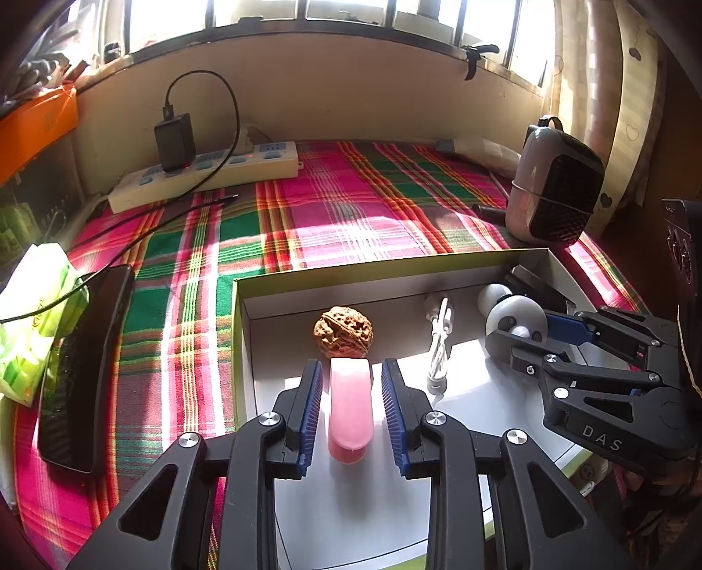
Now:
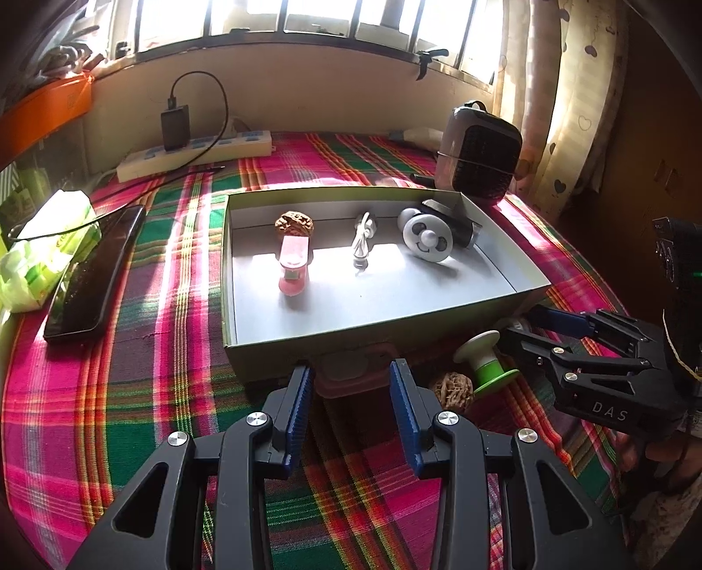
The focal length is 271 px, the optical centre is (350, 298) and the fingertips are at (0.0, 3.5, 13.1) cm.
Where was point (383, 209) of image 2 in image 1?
[459, 279]
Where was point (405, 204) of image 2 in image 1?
[486, 271]
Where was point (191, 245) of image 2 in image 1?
[193, 347]
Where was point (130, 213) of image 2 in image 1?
[114, 280]
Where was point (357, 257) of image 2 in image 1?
[435, 378]
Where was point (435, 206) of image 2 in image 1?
[523, 276]
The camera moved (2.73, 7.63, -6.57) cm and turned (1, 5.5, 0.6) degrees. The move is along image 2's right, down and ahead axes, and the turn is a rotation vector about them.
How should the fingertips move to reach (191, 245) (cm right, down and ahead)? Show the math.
In image 1: (193, 347)
Lens distortion: too large to triangulate
Estimated depth: about 19.5 cm
Right of the camera: about -13.3 cm
Down from the camera: about -4.4 cm
From the fingertips = (right, down, depth) - fingertips = (-13.3, -4.4, 19.5) - (0.0, 3.5, 13.1) = (-13.3, -7.9, 6.4) cm
If I closed now, would that point be between the fingertips? no
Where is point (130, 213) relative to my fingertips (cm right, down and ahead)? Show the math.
In image 1: (114, 280)
Lens distortion: too large to triangulate
Estimated depth: about 19.8 cm
Right of the camera: about -22.6 cm
Down from the camera: about -8.6 cm
From the fingertips = (right, down, depth) - fingertips = (-22.6, -8.6, 19.8) - (0.0, 3.5, 13.1) = (-22.6, -12.1, 6.7) cm
If I closed now, would that point be between the fingertips? no
